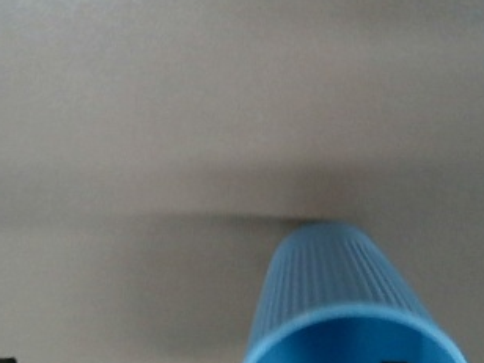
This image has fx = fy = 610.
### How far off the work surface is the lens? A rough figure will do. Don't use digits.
two hundred seventy-six millimetres

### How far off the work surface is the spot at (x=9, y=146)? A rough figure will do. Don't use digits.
zero millimetres

